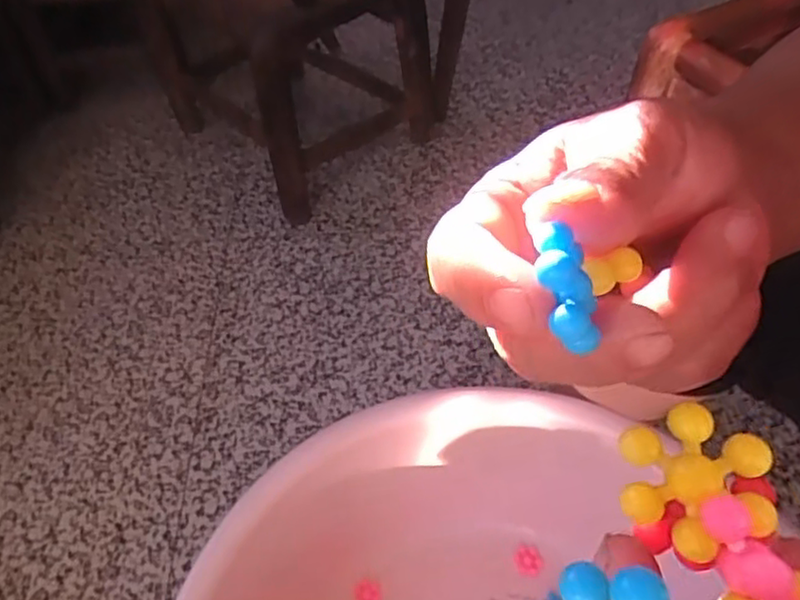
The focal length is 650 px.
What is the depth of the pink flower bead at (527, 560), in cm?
61.7
